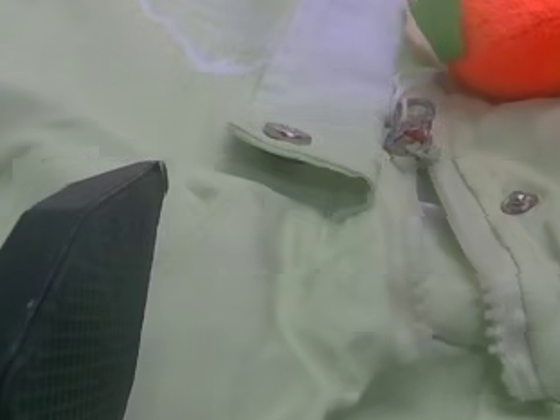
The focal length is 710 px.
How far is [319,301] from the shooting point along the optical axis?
14.6 cm

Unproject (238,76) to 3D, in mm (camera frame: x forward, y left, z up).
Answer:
(219, 13, 41)

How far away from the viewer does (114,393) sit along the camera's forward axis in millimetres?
83

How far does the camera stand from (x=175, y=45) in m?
0.22

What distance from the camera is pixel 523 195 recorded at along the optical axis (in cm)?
18.6

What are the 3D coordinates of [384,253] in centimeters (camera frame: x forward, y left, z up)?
(16.0, -2.3, -0.9)

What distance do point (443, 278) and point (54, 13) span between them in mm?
134

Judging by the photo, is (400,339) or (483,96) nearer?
(400,339)

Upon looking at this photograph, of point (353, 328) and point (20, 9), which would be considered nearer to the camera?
point (353, 328)

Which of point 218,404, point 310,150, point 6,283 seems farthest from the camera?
point 310,150

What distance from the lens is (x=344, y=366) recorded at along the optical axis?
0.14 metres

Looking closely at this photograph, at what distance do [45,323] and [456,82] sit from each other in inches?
7.31

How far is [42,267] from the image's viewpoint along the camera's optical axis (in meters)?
0.07

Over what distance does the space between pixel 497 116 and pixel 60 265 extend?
0.565 ft

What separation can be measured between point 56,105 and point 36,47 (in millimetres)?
28

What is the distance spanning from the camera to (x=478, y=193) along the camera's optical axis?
0.609ft

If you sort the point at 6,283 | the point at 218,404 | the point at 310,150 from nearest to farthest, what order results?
the point at 6,283
the point at 218,404
the point at 310,150

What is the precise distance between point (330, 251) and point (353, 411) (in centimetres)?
4.0

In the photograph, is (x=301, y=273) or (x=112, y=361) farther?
(x=301, y=273)

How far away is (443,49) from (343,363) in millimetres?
121

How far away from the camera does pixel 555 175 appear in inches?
7.64

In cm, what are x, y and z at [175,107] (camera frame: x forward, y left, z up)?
(19.9, 2.9, 2.9)

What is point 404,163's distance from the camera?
7.74 inches
